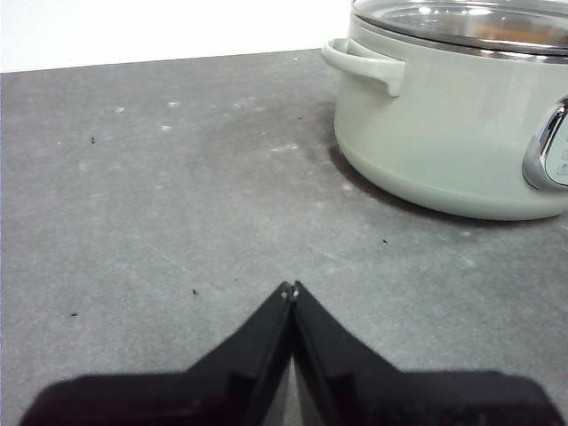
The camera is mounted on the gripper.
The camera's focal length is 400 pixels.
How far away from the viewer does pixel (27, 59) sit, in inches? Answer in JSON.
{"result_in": 24.3}
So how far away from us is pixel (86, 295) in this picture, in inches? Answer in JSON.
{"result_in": 10.3}
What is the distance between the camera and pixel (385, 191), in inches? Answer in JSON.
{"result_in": 14.4}
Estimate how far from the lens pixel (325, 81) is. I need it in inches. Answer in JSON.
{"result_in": 23.7}
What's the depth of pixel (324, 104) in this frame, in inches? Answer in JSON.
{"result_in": 20.8}
